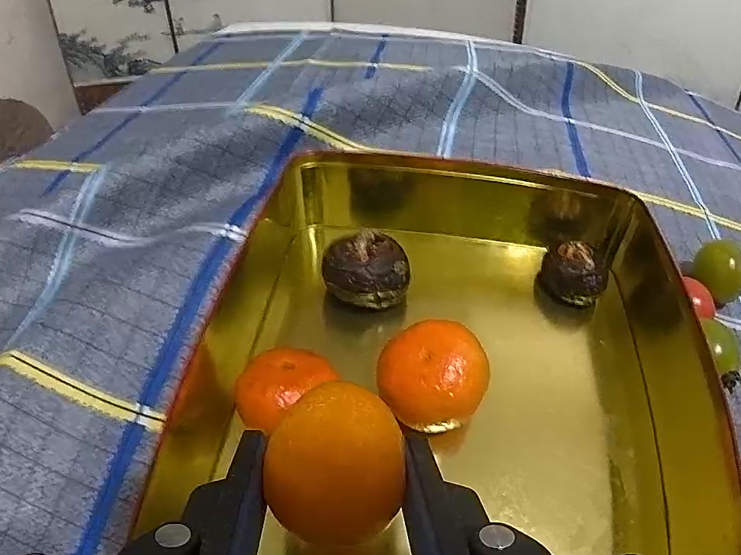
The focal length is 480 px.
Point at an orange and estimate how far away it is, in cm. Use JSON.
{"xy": [335, 459], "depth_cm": 9.7}
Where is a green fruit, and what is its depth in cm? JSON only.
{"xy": [722, 267], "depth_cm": 19.2}
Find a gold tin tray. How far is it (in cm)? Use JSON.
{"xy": [598, 441], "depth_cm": 16.6}
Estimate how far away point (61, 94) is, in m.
1.38
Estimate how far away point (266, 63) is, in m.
0.45
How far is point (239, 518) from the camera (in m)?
0.08
